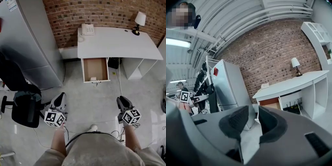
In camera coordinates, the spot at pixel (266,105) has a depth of 27.3in.
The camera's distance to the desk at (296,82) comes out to 18.9in.
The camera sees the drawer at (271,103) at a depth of 26.2in.
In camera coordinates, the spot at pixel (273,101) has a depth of 25.2in.
